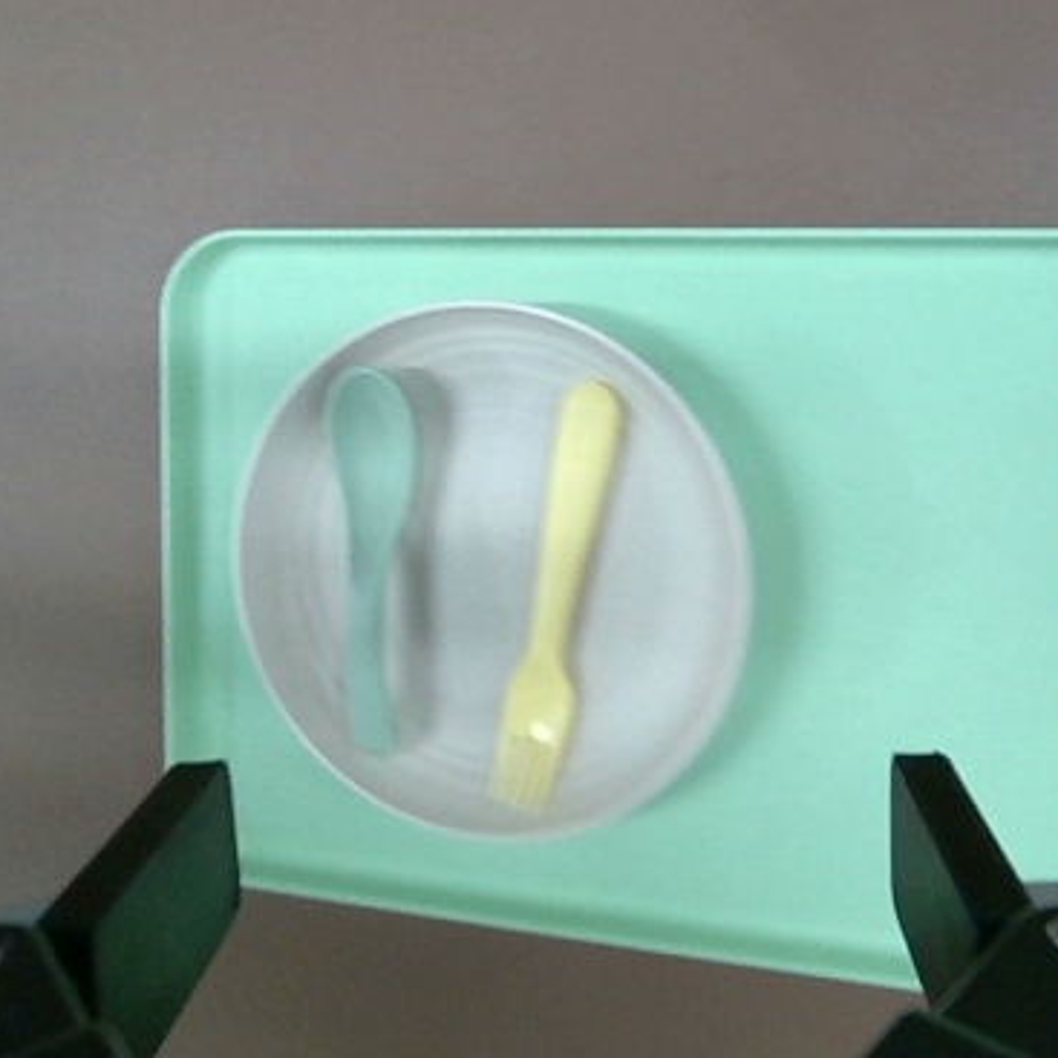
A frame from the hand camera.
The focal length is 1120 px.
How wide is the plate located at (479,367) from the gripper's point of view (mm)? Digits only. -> 194
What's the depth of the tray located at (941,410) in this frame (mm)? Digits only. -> 385
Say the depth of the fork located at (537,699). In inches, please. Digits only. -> 16.3
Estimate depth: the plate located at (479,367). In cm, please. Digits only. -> 41.9
